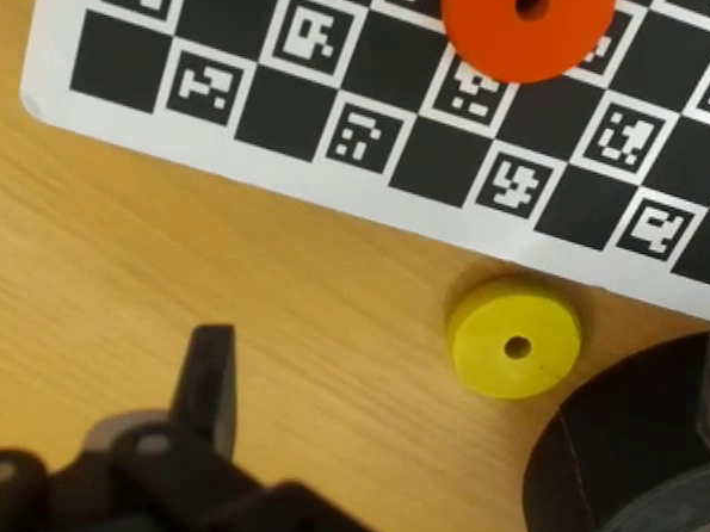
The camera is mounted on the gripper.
Pixel (253, 278) is farther from the camera than pixel (491, 68) by 5.5 centimetres.
The estimated depth of pixel (32, 230) from the camera is 24.0 centimetres.
The straight-line distance between pixel (318, 518) and pixel (32, 230) is 17.4 centimetres.
Between pixel (221, 69) and pixel (673, 319), the one closer to the camera is pixel (221, 69).
Between pixel (318, 518) and pixel (359, 283), the one that lies farther from the camera is pixel (359, 283).
The distance of pixel (221, 69) from pixel (491, 68) is about 6.1 centimetres.
The distance from pixel (359, 283) to pixel (253, 278) is 3.0 centimetres.
